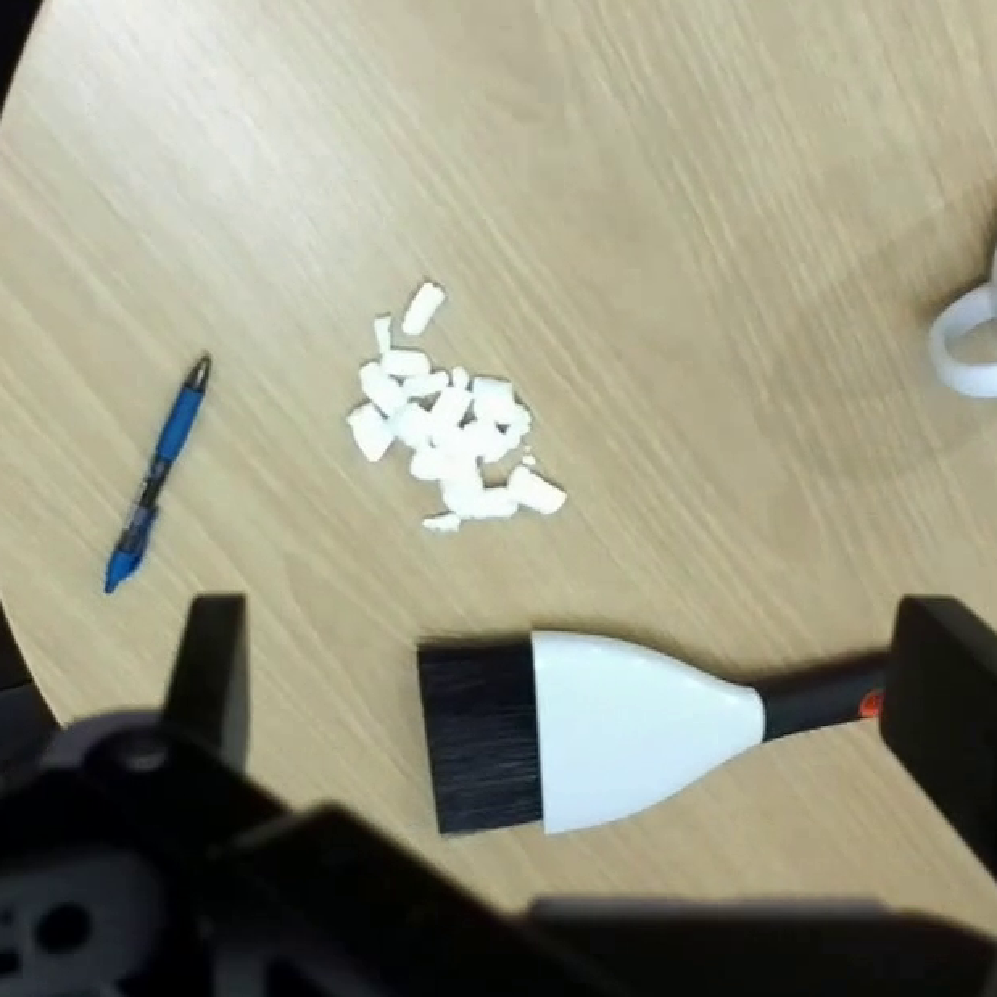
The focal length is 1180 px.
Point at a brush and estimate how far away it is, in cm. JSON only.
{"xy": [579, 725], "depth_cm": 64.9}
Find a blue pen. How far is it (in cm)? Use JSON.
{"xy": [128, 556], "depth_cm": 59.8}
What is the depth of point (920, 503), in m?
0.625
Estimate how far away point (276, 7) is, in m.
0.477
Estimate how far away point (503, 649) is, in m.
0.642
